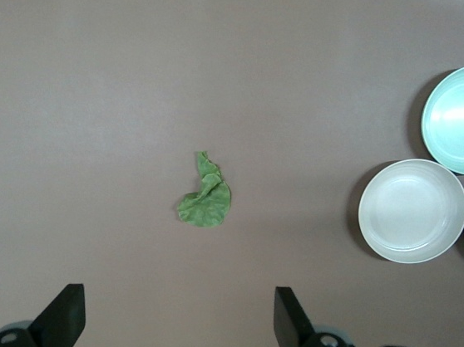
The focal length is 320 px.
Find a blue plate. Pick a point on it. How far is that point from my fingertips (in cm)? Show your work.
Where the fingertips would meet: pixel (180, 302), depth ≈ 16.4 cm
Blue plate: pixel (442, 119), depth ≈ 58.8 cm
Forward = object depth − fingertip depth = 58.8 − 16.4 = 42.4 cm
Right of the fingertips ≈ 45.6 cm
Down from the fingertips ≈ -17.7 cm
Straight-line distance = √(forward² + right² + down²) = √(42.4² + 45.6² + (-17.7)²) = 64.7 cm
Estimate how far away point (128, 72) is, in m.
0.610
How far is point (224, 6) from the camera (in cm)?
59.0
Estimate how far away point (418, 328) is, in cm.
64.1
